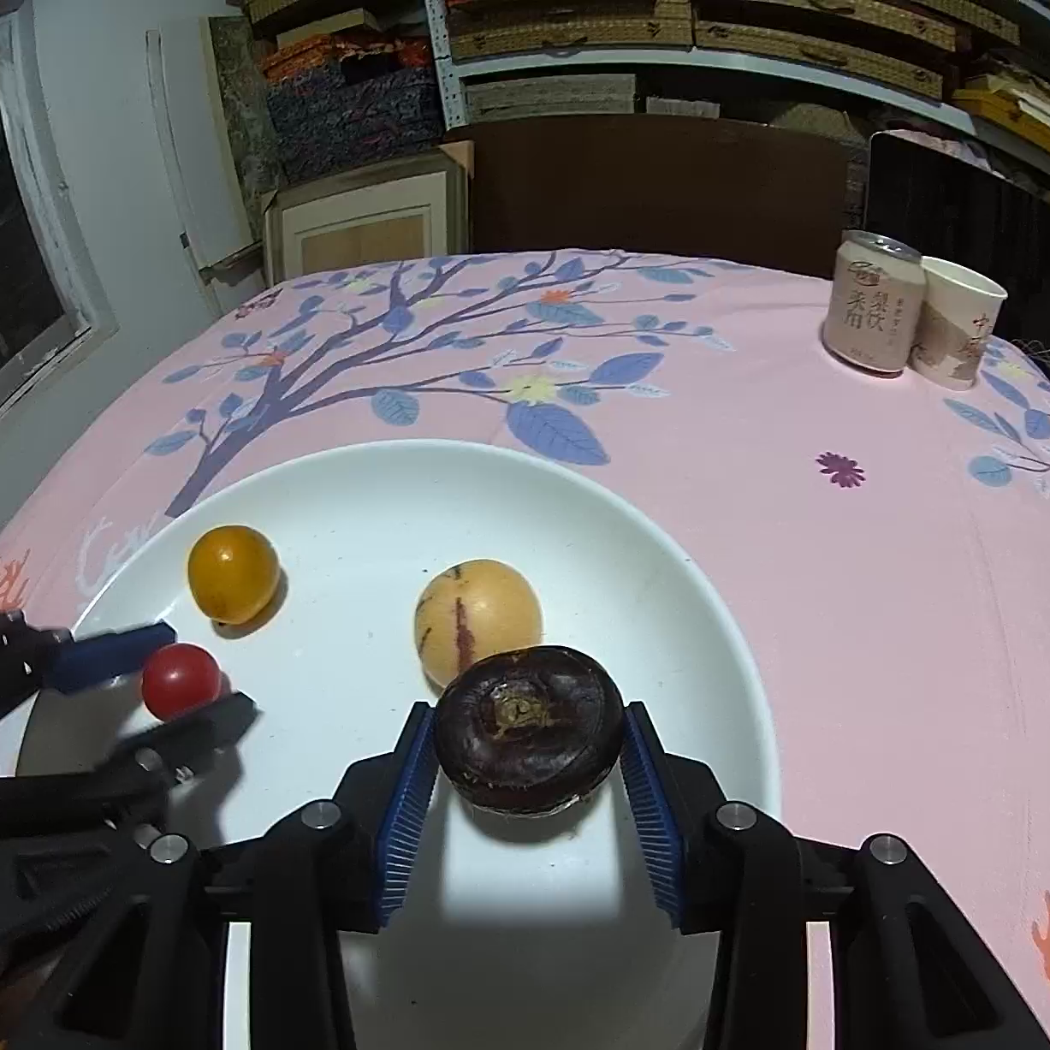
From this photo, how wide is the dark wrinkled fruit at (529, 724)? (in cm) No need to be exact. Tell me briefly. Looks like 4 cm.
If you stretched a string from the can at (876, 283) straight to the round yellow-orange fruit at (477, 612), how long would it be? (in cm) No need to be exact. Tell me briefly. ~31 cm
Depth estimate for the round yellow-orange fruit at (477, 612), please. (in cm) No need to be exact. Tell me briefly. Its depth is about 14 cm.
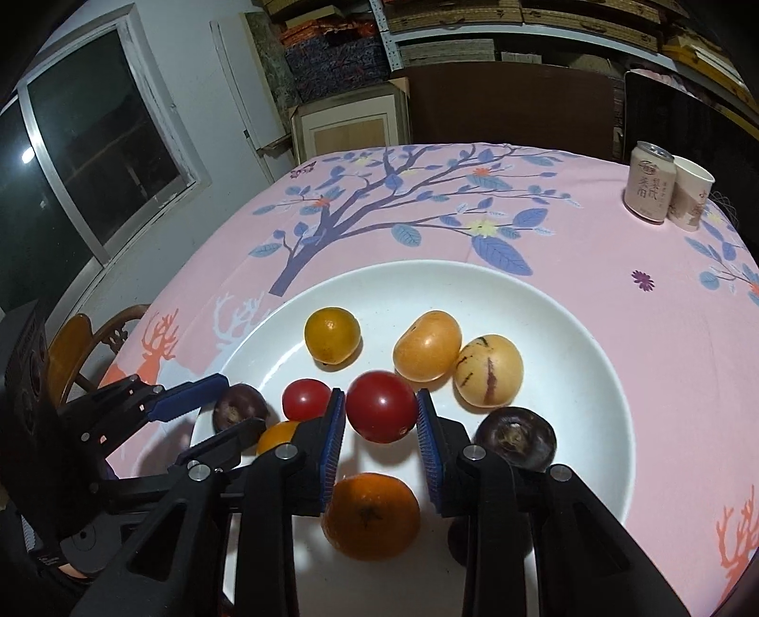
From this photo, how wide is the red tomato at (380, 403)? (in cm) No need to be exact. Tell me briefly. Looks like 3 cm.
If you stretched a string from the orange at (370, 519) straight to the red tomato at (380, 403), how long would it be? (in cm) No need to be exact. Tell me briefly. ~5 cm
Depth estimate for the red tomato at (380, 403), please. (in cm) No need to be exact. Tell me briefly. Its depth is about 11 cm.
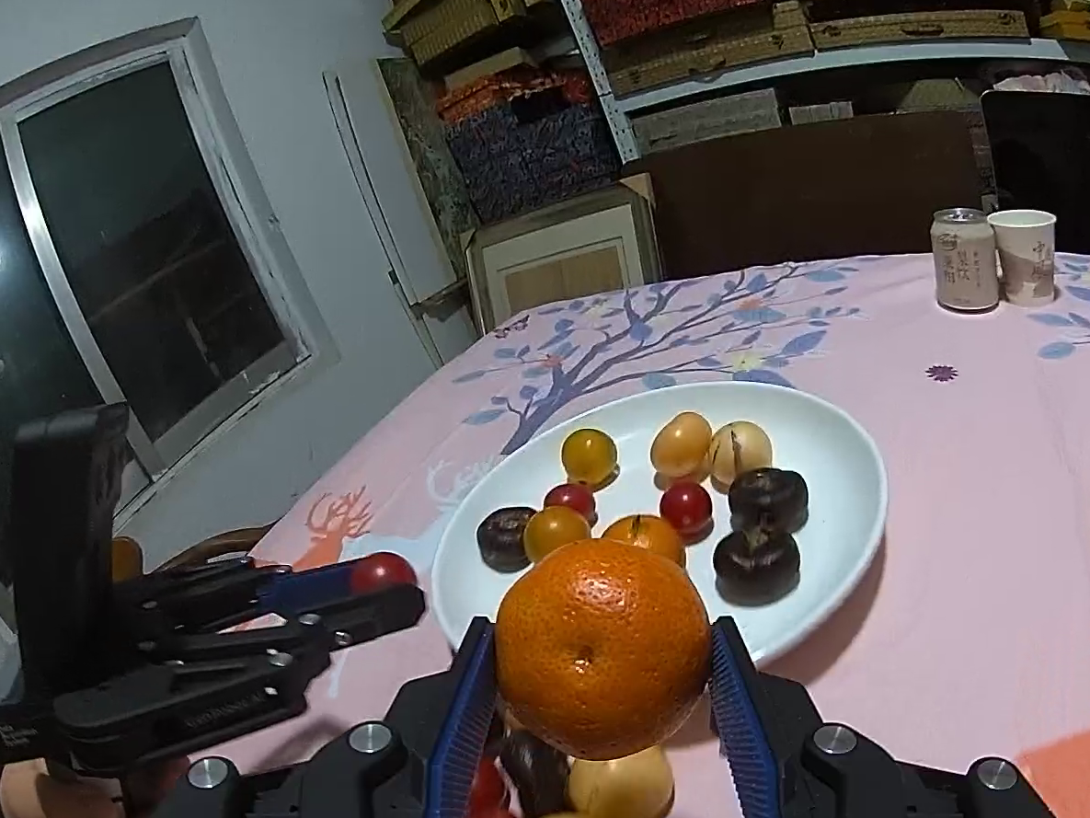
From this photo, how wide is the orange at (603, 627)? (in cm) No need to be exact. Tell me briefly. Looks like 4 cm.
If you stretched a string from the orange at (603, 627) straight to the dark fruit at (501, 531), how long would it be? (in cm) No need to be exact. Tell me briefly. ~24 cm
Depth estimate for the orange at (603, 627), please. (in cm) No need to be exact. Tell me briefly. Its depth is about 10 cm.
